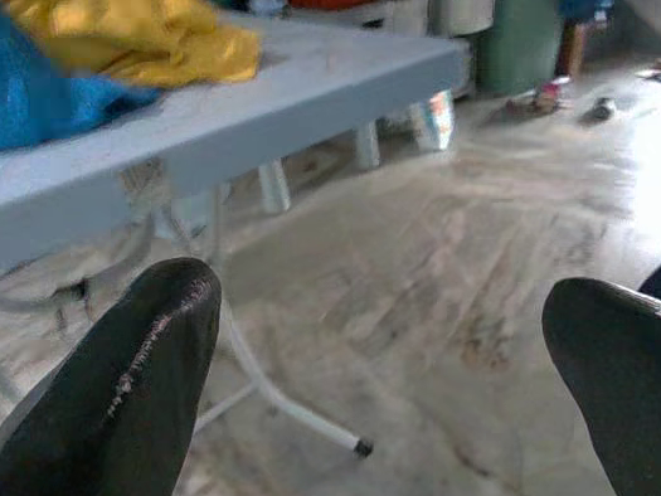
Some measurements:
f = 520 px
Estimate the distance that separates the point at (121, 40) and the point at (225, 460). In inches, please.
Answer: 30.4
Estimate the distance that separates the point at (370, 379) and the point at (62, 378). In inches, please.
Answer: 41.9
Estimate the distance that separates the point at (11, 171) and the point at (408, 405). In inches, please.
Answer: 33.0
